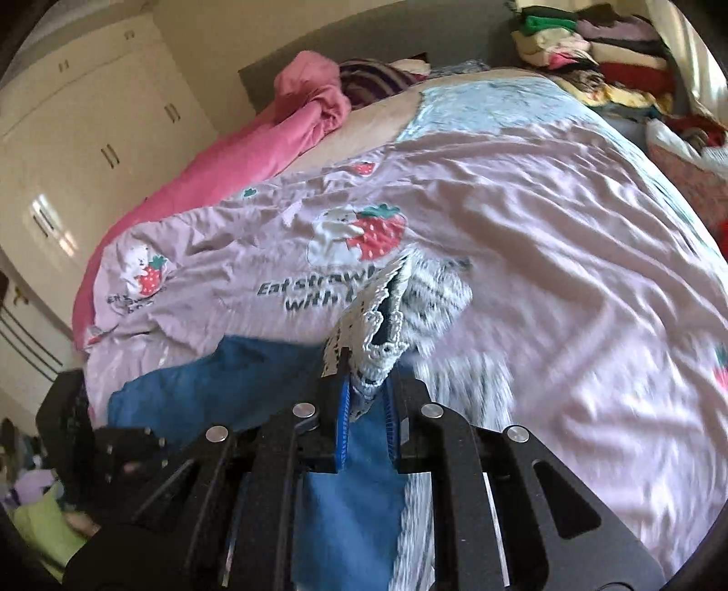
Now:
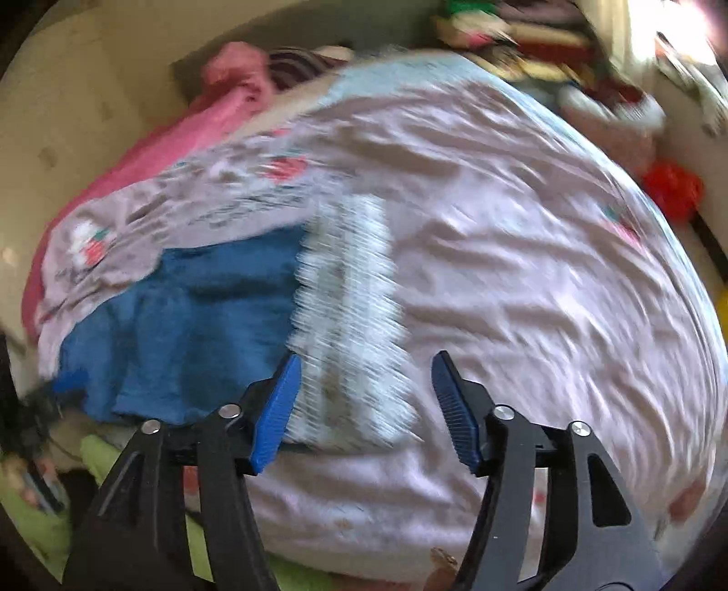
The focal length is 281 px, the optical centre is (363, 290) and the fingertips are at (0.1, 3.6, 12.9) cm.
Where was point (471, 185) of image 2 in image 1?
[609, 325]
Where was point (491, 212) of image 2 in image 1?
[626, 378]
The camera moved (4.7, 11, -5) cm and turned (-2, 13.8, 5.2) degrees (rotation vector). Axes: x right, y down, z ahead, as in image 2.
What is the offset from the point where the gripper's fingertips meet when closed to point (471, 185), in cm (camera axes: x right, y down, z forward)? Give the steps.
In image 1: (609, 325)
Lens distortion: too large to triangulate
Depth by eye ≈ 24.4 cm
Right of the camera ≈ 10.4 cm
Down from the camera ≈ -10.2 cm
From the fingertips = (right, down, depth) - fingertips = (10.4, -10.2, 24.4) - (0.1, 3.6, 12.9) = (10.3, -13.8, 11.5) cm
If I closed now, would that point be between the fingertips? no
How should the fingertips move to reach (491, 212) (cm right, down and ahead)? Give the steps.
In image 1: (626, 378)
Lens distortion: too large to triangulate
Depth by eye ≈ 22.4 cm
Right of the camera ≈ 11.4 cm
Down from the camera ≈ -6.9 cm
From the fingertips = (right, down, depth) - fingertips = (11.4, -6.9, 22.4) - (0.1, 3.6, 12.9) = (11.3, -10.5, 9.5) cm
If I closed now, would that point be between the fingertips? no
